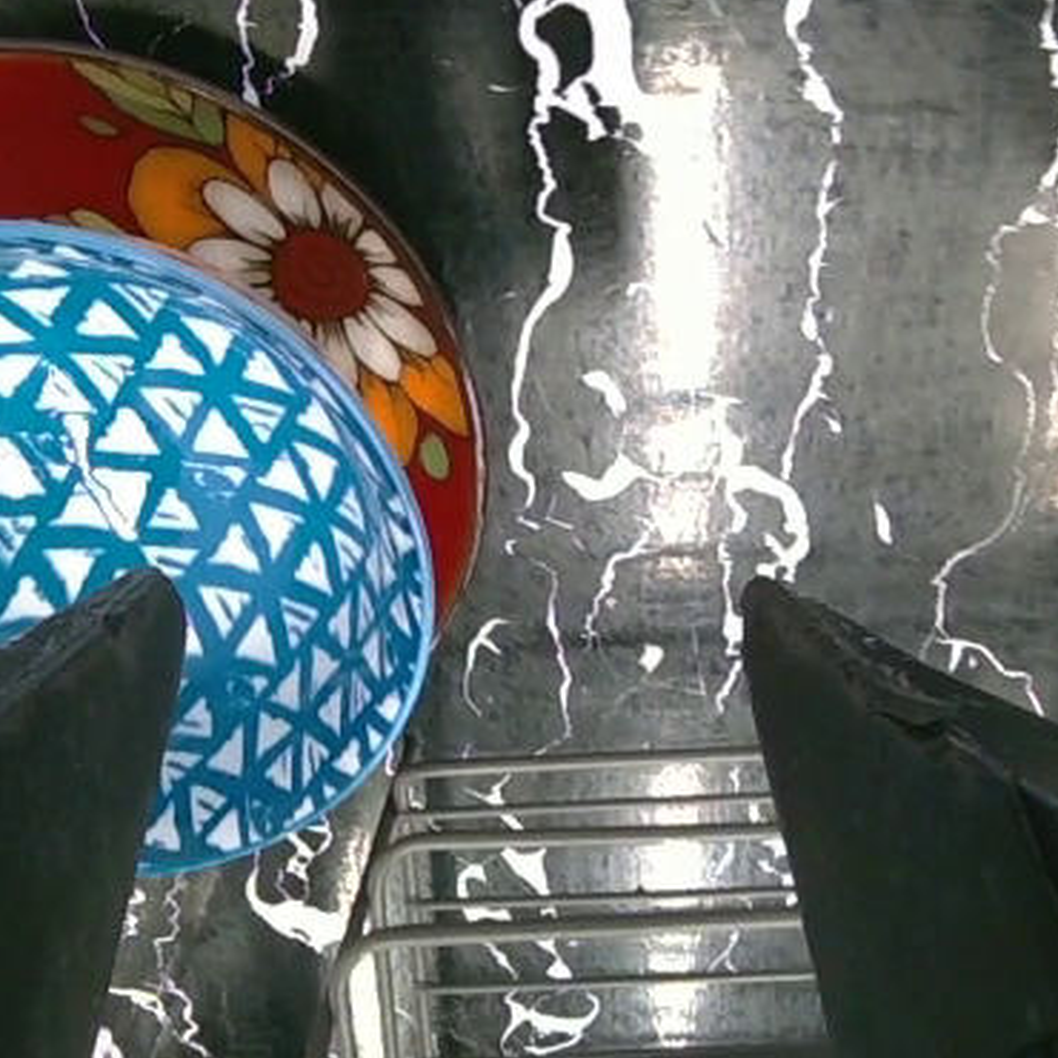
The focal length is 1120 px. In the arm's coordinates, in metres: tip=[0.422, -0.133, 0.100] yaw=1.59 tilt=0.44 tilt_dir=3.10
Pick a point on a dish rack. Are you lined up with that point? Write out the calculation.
Dish rack: pixel (607, 844)
Going straight down, the gripper lands at: (461, 415)
Error right in the picture ≈ 0.039 m
Error up in the picture ≈ -0.129 m
Picture right, in the arm's axes = (cos(yaw), sin(yaw)) = (cos(1.59), sin(1.59)) = (-0.019, 1.000)
Picture up, in the arm's axes = (-sin(yaw), cos(yaw)) = (-1.000, -0.019)
Move = error right × picture right + error up × picture up = 0.039 × (-0.019, 1.000) + (-0.129) × (-1.000, -0.019) = (0.128, 0.041) m
Goal = tip + move = (0.422, -0.133) + (0.128, 0.041) = (0.550, -0.092) m
Distance to move = √(0.128² + 0.041²) = 0.134 m
Lined up (within 0.02 m)? 0.134 ≥ 0.02, so no
